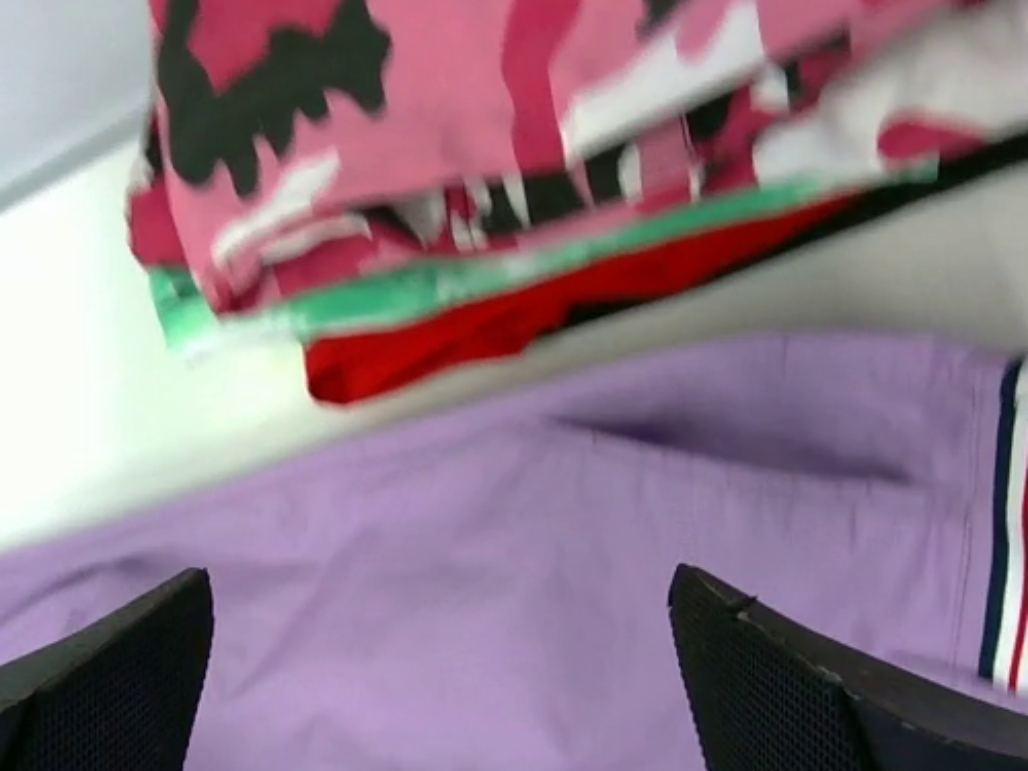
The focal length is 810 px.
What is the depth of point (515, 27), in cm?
27.9
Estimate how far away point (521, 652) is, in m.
0.324
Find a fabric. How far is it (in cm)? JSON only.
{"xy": [848, 107], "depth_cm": 24.2}
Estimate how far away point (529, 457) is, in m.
0.324
